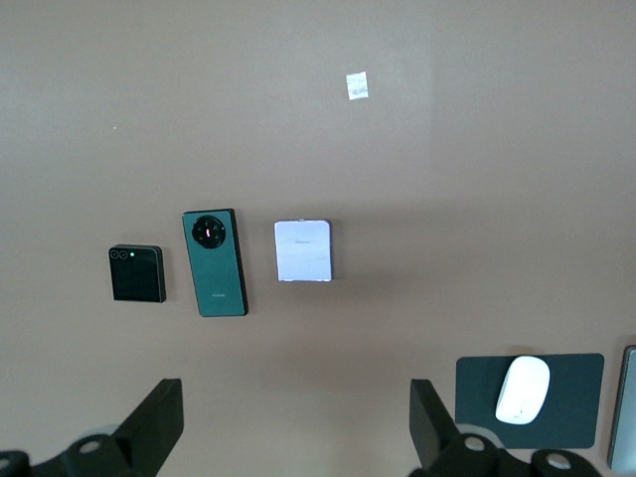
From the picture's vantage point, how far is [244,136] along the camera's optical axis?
50.2cm

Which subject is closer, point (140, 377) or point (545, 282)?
point (545, 282)

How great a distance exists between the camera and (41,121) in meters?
0.514

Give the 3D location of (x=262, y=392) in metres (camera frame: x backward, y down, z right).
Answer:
(-0.605, 0.235, -0.092)

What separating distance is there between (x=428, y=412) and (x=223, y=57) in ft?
1.579

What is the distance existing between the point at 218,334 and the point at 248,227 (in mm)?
177

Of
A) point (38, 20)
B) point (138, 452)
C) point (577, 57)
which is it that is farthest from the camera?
point (38, 20)

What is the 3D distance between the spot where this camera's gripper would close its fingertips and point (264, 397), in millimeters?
484

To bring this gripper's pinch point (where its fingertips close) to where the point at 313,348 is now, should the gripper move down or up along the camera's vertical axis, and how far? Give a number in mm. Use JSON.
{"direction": "down", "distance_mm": 96}

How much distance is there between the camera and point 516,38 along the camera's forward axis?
449 millimetres

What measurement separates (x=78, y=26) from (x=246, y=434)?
0.632 m

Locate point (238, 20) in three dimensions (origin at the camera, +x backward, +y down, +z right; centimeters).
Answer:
(-46.4, -27.0, -10.1)

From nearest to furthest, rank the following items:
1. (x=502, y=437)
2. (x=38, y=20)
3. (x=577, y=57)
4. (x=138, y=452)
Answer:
(x=138, y=452) < (x=577, y=57) < (x=38, y=20) < (x=502, y=437)

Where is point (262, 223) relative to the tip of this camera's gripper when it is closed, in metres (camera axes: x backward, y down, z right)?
(-0.369, -0.089, -0.070)

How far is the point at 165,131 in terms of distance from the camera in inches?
19.95

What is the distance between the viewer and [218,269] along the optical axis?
0.545 m

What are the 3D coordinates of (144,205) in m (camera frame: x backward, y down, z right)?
(-0.537, -0.053, -0.247)

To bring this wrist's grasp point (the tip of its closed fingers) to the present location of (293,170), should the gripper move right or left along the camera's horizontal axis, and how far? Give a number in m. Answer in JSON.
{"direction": "left", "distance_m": 0.026}

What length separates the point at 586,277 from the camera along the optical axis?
20.47 inches

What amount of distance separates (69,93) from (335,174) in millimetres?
366

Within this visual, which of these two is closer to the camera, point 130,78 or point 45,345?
point 130,78

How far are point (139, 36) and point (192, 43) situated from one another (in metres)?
0.067

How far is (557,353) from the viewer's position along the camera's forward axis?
55.2cm

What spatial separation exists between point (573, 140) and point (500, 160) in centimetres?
9.0

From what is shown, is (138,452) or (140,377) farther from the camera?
(140,377)

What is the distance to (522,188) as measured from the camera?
0.495 meters

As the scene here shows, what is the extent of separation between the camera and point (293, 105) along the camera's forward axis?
48.7cm
